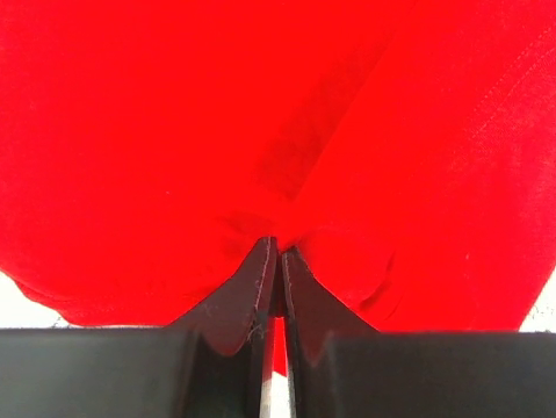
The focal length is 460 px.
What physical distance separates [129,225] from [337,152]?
0.326 ft

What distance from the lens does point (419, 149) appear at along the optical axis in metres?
0.171

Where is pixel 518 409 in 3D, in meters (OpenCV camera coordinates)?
(0.016, 0.013, 0.030)

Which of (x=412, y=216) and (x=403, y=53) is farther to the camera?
(x=412, y=216)

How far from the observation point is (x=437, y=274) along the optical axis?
199 mm

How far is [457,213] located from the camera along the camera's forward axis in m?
0.186

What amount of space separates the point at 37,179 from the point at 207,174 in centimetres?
7.8

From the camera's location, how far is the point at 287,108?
17.9 centimetres

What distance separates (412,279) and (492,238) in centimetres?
3.8

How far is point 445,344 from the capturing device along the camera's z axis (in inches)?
1.30

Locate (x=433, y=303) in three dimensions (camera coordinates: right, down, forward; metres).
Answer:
(0.070, 0.043, 0.206)

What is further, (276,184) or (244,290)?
(276,184)

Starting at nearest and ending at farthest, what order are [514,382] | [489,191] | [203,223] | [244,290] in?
1. [514,382]
2. [244,290]
3. [489,191]
4. [203,223]

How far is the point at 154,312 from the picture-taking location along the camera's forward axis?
218 millimetres

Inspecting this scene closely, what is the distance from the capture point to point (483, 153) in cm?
17.4

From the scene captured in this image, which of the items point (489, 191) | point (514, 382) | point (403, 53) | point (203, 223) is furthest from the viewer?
point (203, 223)

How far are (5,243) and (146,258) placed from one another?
6.7cm

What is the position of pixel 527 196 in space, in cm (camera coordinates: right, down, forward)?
(10.2, -0.5, 18.4)

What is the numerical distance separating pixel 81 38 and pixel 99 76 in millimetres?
15

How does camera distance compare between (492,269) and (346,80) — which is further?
(492,269)

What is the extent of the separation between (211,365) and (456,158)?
0.511 feet

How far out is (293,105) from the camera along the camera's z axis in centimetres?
17.8

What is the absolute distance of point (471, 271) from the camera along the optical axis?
20.0cm
